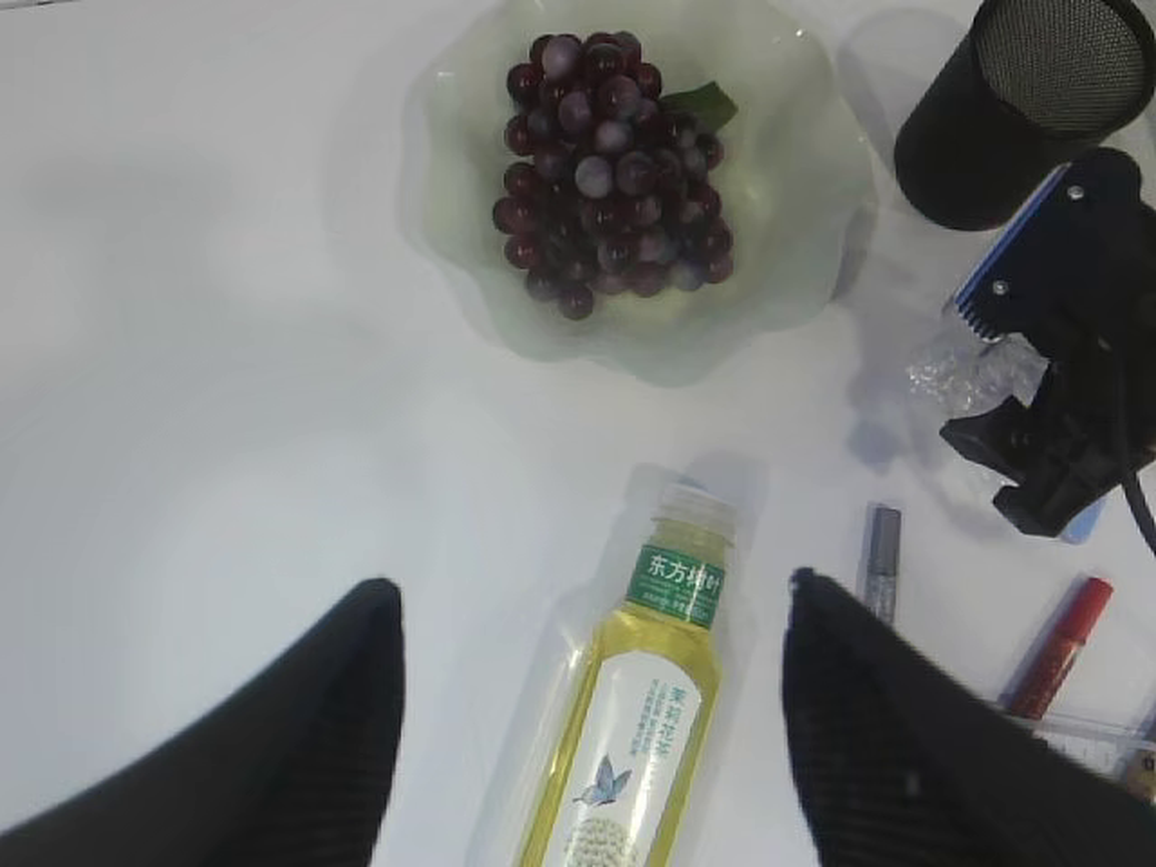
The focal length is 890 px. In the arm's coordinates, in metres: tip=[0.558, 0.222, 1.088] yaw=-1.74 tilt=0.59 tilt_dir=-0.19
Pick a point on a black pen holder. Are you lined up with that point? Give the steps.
Black pen holder: at (1039, 100)
Spot straight below the gripper: (575, 611)
Offset right in the picture ≈ 0.204 m
Offset up in the picture ≈ 0.226 m
Picture right, in the arm's axes = (cos(yaw), sin(yaw)) = (cos(-1.74), sin(-1.74)) = (-0.168, -0.986)
Picture up, in the arm's axes = (-sin(yaw), cos(yaw)) = (0.986, -0.168)
Move = offset right × picture right + offset up × picture up = 0.204 × (-0.168, -0.986) + 0.226 × (0.986, -0.168) = (0.189, -0.239) m
Goal = tip + move = (0.558, 0.222) + (0.189, -0.239) = (0.747, -0.017) m
Distance to move = √(0.189² + (-0.239)²) = 0.305 m
Lined up (within 0.02 m)? 0.305 ≥ 0.02, so no
